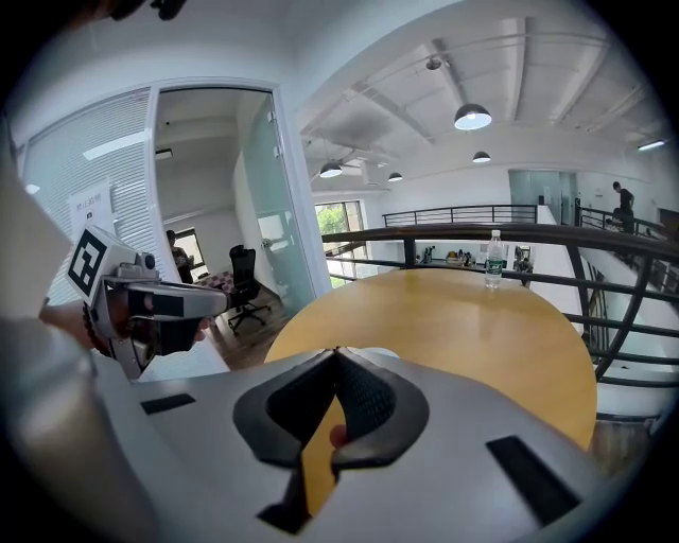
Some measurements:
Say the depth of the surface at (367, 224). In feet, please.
24.6
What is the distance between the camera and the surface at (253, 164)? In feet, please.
5.1
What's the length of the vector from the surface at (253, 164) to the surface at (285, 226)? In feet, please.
3.2
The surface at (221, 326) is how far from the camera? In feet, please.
7.0
